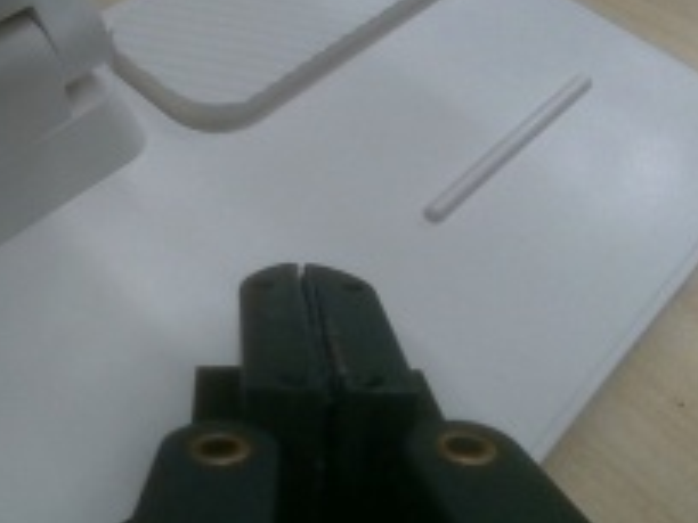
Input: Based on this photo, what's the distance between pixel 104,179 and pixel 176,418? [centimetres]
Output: 4.7
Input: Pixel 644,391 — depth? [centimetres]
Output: 14.0
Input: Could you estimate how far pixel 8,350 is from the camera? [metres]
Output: 0.106
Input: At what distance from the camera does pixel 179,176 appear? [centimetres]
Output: 13.2
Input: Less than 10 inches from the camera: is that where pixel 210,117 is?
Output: yes
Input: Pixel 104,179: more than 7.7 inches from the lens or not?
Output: no
